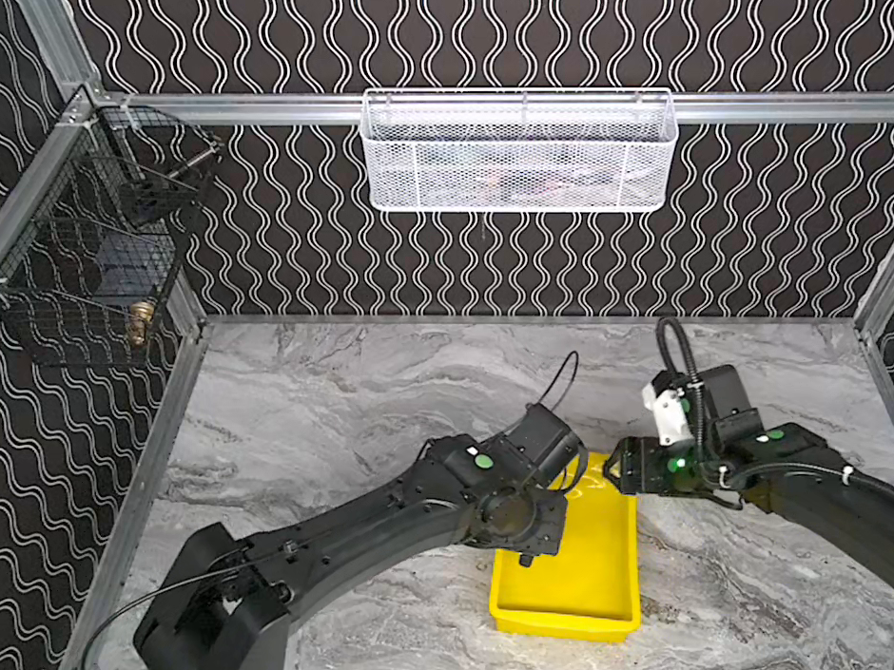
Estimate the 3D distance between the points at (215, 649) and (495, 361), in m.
0.779
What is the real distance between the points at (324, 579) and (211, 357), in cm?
81.4
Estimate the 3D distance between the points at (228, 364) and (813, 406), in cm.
94.6
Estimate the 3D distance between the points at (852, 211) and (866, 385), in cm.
27.8
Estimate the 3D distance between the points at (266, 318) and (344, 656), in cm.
64.1
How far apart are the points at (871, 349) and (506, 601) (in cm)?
82.2
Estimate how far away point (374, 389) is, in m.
1.137
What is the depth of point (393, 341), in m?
1.211
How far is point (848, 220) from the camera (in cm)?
111.4
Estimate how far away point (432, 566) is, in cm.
94.7
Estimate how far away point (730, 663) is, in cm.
86.8
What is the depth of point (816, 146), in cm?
101.6
